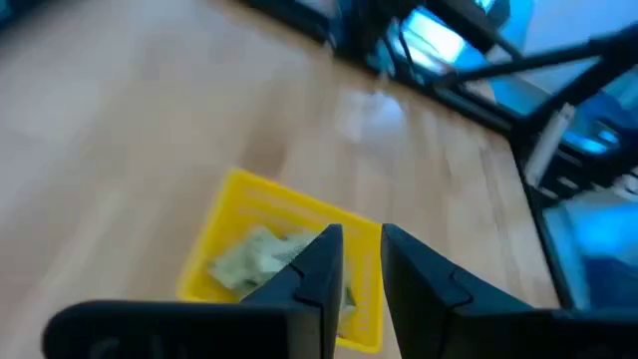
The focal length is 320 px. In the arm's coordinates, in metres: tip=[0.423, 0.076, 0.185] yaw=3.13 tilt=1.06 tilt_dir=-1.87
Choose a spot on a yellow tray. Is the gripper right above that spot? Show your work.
Yellow tray: at (255, 202)
Where the gripper would land: (223, 342)
Gap right in the image ≈ 0.002 m
Gap up in the image ≈ 0.112 m
Image right, in the arm's axes = (cos(yaw), sin(yaw)) = (cos(3.13), sin(3.13)) = (-1.000, 0.012)
Image up, in the arm's axes = (-sin(yaw), cos(yaw)) = (-0.012, -1.000)
Move = gap right · image right + gap up · image up = 0.002 · (-1.000, 0.012) + 0.112 · (-0.012, -1.000) = (-0.003, -0.112) m
Target = tip + move = (0.423, 0.076) + (-0.003, -0.112) = (0.420, -0.036) m
Length of the move = √((-0.003)² + (-0.112)²) = 0.112 m
Lined up (within 0.02 m)? 0.112 ≥ 0.02, so no
